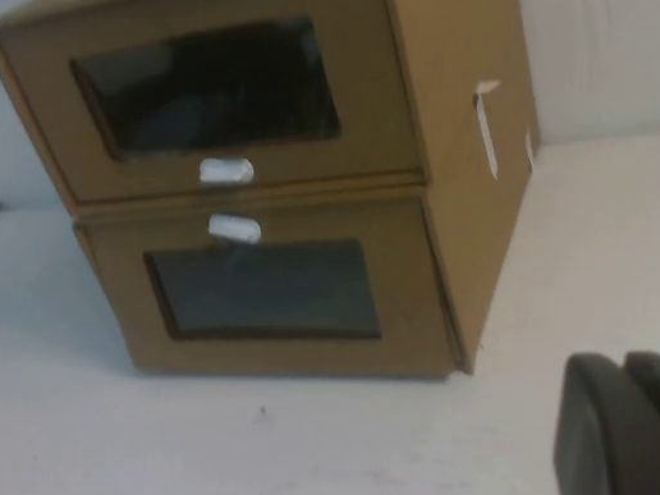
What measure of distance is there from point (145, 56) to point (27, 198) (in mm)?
681

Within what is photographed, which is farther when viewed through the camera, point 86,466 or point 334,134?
point 86,466

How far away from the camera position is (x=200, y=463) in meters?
0.53

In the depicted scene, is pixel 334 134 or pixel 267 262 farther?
pixel 267 262

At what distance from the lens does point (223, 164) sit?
51.4 centimetres

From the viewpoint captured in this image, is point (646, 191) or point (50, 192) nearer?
point (646, 191)

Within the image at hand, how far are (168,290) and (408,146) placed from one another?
0.767ft

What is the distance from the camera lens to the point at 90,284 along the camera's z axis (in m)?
0.83

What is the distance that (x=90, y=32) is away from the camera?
492 millimetres

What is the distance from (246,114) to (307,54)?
0.205ft

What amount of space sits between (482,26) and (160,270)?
0.31m

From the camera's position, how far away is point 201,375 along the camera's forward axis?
0.62 meters

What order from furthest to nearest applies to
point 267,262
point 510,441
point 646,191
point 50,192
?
point 50,192
point 646,191
point 267,262
point 510,441

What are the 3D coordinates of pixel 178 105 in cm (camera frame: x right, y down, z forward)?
(-9.9, -9.3, 50.9)

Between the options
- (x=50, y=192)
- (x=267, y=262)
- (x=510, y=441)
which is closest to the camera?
(x=510, y=441)

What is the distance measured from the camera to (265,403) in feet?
1.87

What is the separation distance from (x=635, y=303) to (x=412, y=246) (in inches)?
7.29

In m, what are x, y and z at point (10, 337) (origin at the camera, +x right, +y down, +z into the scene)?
(-0.319, 0.090, 0.769)

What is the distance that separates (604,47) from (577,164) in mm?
115

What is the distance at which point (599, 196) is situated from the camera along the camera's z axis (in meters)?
0.71

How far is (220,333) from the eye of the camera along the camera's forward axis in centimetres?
59.7

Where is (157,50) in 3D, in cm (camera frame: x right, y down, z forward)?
(-10.8, -12.3, 48.8)

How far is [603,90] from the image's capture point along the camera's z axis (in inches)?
31.31
